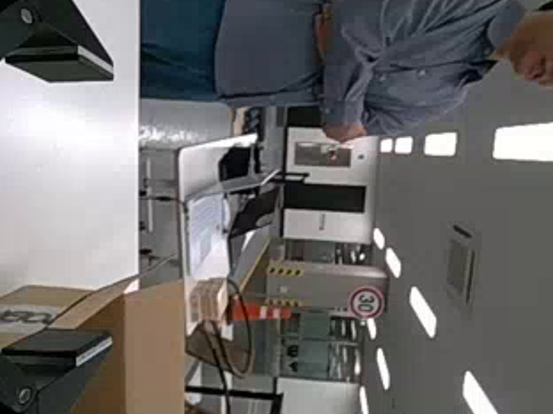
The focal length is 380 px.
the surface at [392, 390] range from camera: 6.92 meters
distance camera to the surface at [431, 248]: 5.21 meters
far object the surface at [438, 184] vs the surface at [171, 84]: the surface at [438, 184]
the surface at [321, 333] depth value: 10.03 meters
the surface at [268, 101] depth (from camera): 0.88 meters
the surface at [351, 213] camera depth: 10.08 meters
